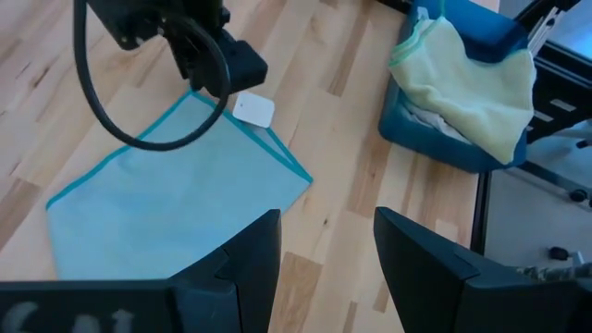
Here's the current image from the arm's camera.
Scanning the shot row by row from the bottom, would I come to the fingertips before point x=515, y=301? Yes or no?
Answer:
No.
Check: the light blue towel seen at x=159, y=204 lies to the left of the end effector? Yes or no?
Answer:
Yes
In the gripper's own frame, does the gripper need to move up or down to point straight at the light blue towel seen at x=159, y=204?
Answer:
For pointing at the light blue towel seen at x=159, y=204, the required vertical shift in gripper coordinates is down.
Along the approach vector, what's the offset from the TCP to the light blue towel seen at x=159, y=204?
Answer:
The forward offset of the light blue towel seen at x=159, y=204 from the gripper's fingertips along the approach axis is 0.201 m.
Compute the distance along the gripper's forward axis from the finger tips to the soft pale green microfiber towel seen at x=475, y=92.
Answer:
Along the tool axis, the soft pale green microfiber towel seen at x=475, y=92 sits beyond the tool tip by 0.360 m.
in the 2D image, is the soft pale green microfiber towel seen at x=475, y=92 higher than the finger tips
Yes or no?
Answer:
Yes.
